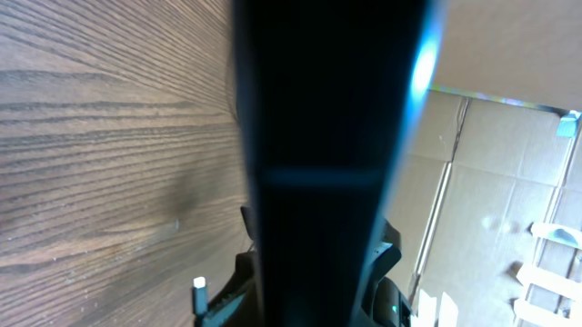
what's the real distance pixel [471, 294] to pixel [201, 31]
1.086 m.

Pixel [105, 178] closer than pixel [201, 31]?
Yes.

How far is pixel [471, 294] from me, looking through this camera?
0.943 m.

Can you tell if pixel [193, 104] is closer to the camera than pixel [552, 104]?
Yes.

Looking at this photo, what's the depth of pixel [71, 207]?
0.205 m.

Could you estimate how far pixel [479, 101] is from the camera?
0.920 m.

